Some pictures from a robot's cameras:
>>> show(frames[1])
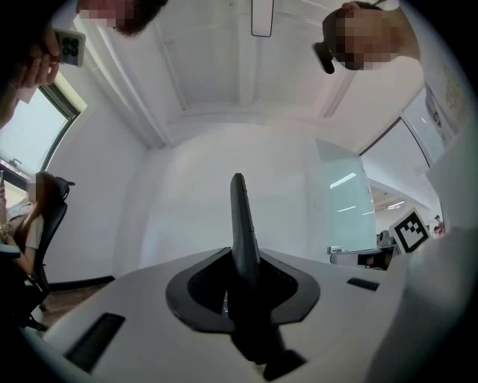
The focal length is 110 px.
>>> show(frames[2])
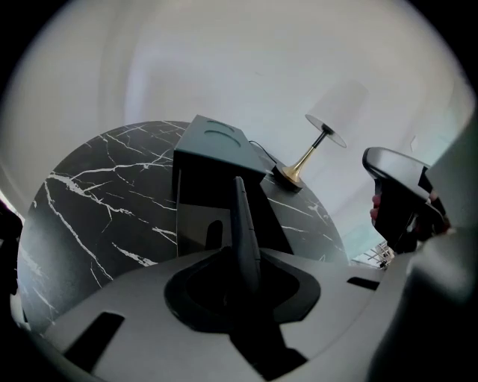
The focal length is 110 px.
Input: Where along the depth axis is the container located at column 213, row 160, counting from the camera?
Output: 15.5 cm
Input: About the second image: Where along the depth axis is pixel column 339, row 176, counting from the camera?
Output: 52.7 cm
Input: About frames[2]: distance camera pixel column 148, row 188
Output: 15.0 cm
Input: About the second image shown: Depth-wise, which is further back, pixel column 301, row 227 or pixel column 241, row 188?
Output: Pixel column 301, row 227
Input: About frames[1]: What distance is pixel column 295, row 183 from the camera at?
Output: 111.6 cm
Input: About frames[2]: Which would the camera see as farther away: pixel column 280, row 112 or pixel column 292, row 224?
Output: Pixel column 280, row 112
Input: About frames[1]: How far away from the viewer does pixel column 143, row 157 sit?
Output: 130.5 cm
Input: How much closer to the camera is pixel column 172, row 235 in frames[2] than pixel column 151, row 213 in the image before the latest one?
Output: 92.0 cm
